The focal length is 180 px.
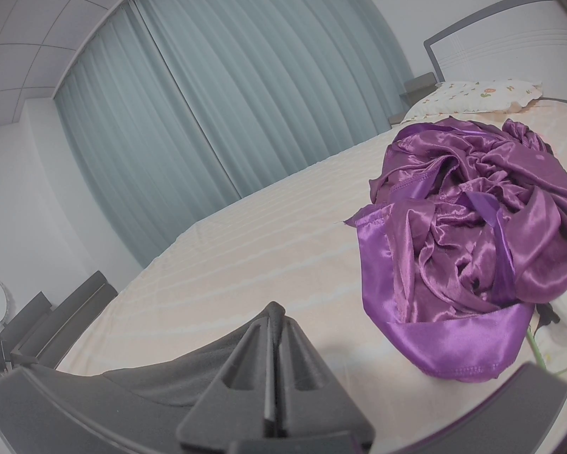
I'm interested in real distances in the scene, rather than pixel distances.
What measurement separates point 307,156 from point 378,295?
51.82 inches

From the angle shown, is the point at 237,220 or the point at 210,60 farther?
the point at 210,60

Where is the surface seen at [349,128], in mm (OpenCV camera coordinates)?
(500, -723, 1221)

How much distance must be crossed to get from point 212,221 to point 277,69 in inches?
45.59

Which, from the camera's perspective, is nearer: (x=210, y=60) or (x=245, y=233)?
(x=245, y=233)

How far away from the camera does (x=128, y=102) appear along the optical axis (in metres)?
1.093

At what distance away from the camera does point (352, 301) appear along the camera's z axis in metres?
0.176

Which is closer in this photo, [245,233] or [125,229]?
[245,233]

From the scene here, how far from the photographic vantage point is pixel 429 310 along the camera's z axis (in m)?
0.105

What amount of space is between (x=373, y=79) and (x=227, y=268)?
1.603 m

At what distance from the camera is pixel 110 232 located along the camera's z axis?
1.582 m

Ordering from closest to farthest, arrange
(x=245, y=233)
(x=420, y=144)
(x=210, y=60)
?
(x=420, y=144) < (x=245, y=233) < (x=210, y=60)

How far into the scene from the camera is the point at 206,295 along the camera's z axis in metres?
0.313

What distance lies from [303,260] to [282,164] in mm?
1189

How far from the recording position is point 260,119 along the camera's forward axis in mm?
1219

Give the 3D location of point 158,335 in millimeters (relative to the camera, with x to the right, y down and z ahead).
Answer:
(-218, 194, 252)

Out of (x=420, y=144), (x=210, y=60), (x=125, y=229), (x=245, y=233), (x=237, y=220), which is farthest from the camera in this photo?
(x=125, y=229)

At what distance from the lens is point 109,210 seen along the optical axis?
60.08 inches

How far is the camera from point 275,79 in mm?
1090

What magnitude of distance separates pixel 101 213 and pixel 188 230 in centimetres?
153.9

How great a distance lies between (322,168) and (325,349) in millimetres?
776

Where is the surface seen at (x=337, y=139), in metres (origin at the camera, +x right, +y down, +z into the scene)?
(0.409, -0.639, 1.259)

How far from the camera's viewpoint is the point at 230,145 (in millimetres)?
1299
